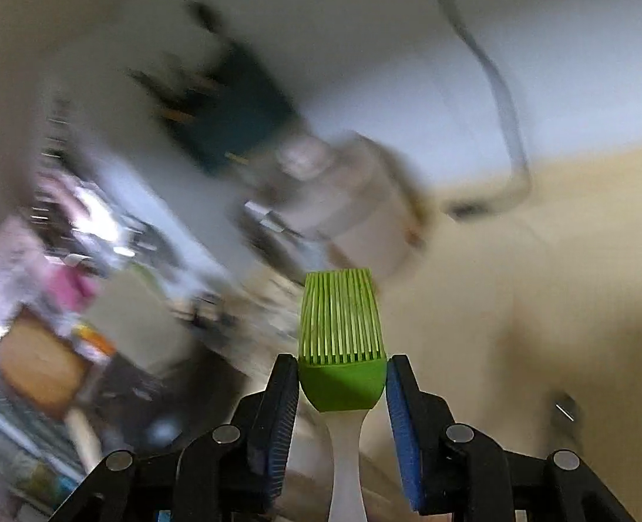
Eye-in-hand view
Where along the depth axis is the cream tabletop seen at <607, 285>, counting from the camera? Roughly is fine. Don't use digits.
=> two hundred ninety-four millimetres
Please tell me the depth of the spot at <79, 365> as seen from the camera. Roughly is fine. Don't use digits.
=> one thousand one hundred thirty-four millimetres
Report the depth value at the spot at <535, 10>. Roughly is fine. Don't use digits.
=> two hundred eighty-nine millimetres
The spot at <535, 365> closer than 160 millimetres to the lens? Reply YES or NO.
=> NO
